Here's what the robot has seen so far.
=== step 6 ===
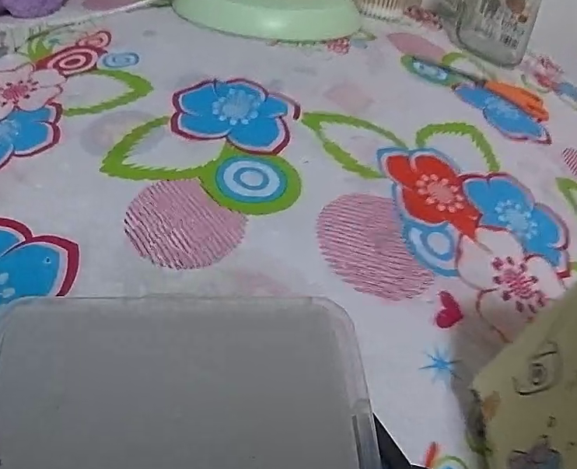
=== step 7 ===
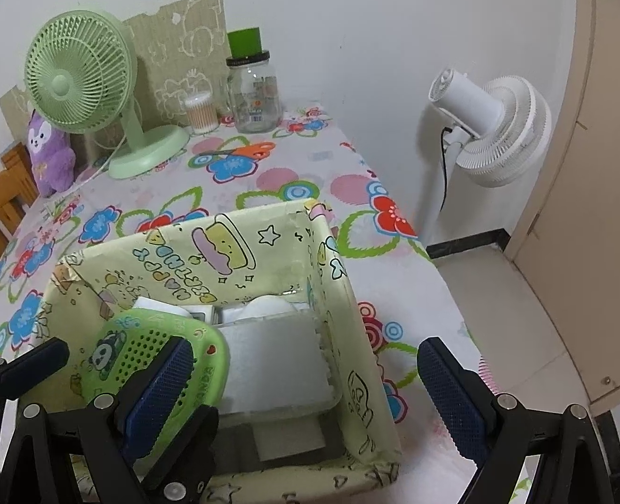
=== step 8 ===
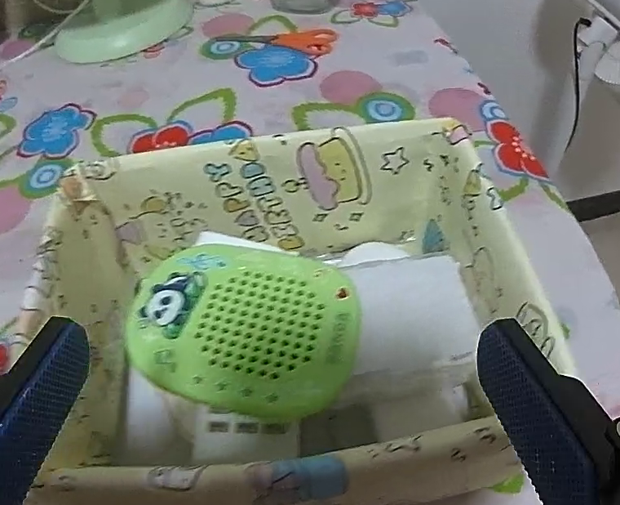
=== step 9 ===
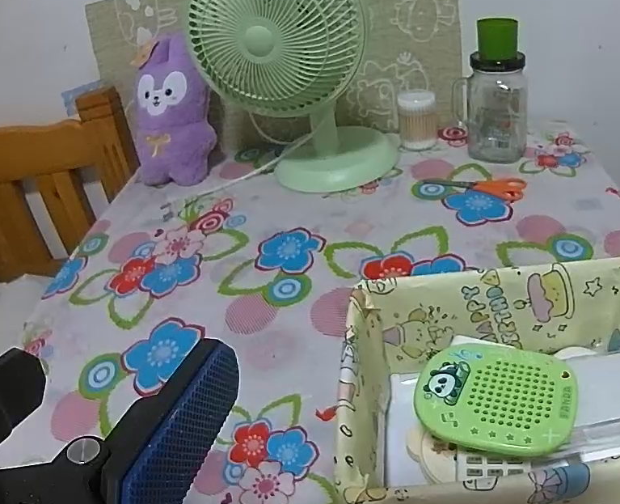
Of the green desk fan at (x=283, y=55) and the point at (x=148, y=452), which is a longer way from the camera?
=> the green desk fan at (x=283, y=55)
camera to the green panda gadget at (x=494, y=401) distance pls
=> roughly 10.0 in
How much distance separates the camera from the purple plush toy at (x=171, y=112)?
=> roughly 27.1 in
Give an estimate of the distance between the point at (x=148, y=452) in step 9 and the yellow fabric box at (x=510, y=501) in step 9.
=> roughly 6.9 in
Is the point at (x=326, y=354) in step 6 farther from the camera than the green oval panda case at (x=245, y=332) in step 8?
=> no
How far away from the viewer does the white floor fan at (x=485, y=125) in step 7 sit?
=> roughly 19.5 in
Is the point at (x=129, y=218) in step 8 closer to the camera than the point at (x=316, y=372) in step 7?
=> no
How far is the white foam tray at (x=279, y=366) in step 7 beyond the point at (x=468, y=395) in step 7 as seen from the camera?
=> roughly 2.6 in
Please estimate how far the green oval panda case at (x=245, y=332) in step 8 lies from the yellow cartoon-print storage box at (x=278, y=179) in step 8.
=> roughly 3.3 in
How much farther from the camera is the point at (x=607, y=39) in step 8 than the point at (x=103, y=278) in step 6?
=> 16.1 in
